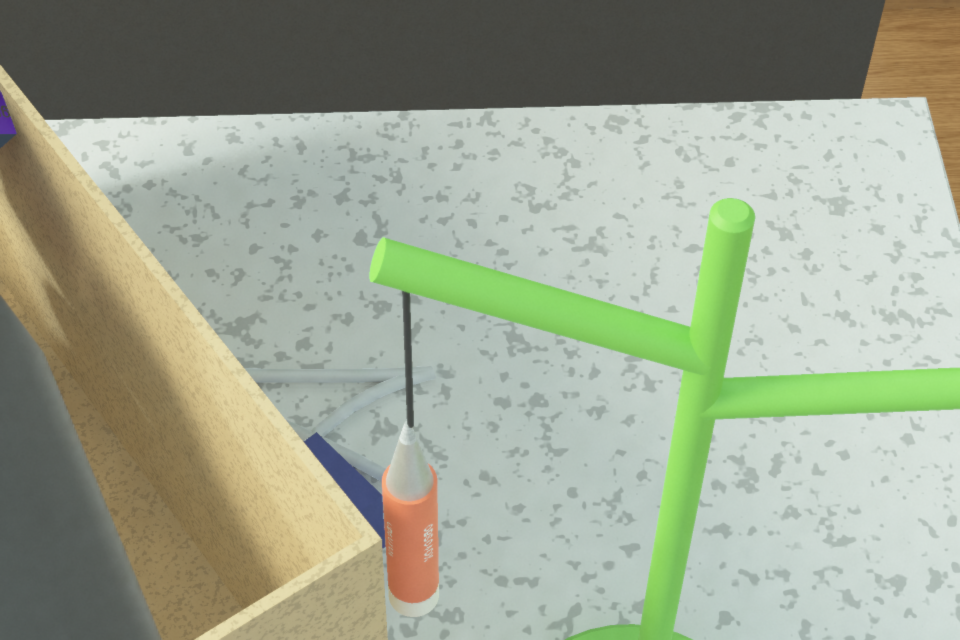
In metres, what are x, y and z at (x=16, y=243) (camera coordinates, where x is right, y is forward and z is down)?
(-0.218, 0.870, -0.036)

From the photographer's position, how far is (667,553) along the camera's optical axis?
0.651 metres

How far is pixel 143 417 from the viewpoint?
2.681 feet

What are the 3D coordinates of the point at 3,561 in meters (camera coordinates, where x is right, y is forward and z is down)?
(-0.061, 0.236, 0.031)

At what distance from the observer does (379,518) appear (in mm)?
838

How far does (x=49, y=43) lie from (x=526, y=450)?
460 mm

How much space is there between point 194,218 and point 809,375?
1.578ft

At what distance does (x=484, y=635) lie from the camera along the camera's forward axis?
834mm

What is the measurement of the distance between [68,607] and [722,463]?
2.211 feet

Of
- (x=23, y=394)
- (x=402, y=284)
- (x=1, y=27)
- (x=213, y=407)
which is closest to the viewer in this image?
(x=23, y=394)

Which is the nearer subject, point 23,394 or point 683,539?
point 23,394

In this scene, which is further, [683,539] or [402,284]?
[683,539]

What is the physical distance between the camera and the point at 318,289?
3.129 feet

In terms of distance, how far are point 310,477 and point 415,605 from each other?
0.080 meters

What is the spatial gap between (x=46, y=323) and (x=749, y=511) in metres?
0.352

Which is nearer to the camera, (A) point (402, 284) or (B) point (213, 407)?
(A) point (402, 284)

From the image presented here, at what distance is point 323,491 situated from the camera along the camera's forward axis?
2.049 feet

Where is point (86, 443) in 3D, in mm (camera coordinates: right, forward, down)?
(-189, 891, 59)

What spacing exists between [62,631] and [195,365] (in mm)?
458

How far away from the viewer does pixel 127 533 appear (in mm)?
861

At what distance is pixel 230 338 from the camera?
934mm

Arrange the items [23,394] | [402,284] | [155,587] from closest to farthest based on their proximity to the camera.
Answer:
[23,394] < [402,284] < [155,587]

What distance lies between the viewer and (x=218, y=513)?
78.2cm
